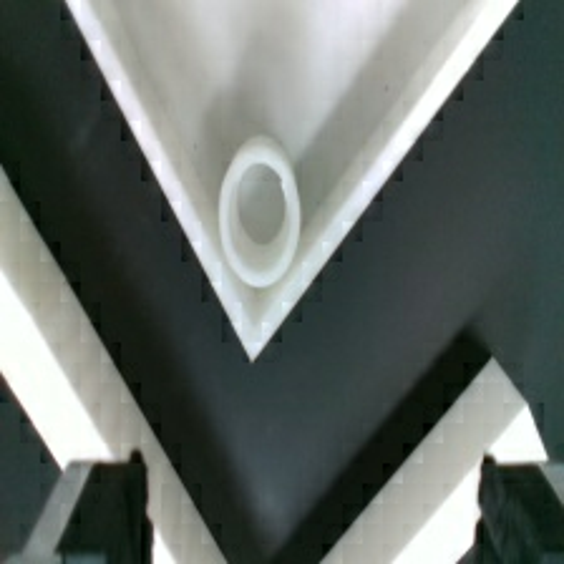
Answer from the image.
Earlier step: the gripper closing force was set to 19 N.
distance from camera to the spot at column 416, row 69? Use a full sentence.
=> Looking through the camera, the spot at column 416, row 69 is about 18 cm away.
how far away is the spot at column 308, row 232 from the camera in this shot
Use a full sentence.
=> The camera sees the spot at column 308, row 232 at a depth of 18 cm.
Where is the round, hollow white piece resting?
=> It is inside the pointed corner of the larger white object.
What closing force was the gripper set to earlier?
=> 19 N
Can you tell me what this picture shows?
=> A white ring-shaped or tubular piece sits in the pointed corner of a white, raised-edged object on a dark surface, with more white pieces and dark gripper fingers near the bottom.
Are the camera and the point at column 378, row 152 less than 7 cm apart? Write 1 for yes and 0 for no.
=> 0
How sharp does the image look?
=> It looks soft and low-resolution, with jagged, blocky edges.
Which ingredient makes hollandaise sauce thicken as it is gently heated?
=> Egg yolks
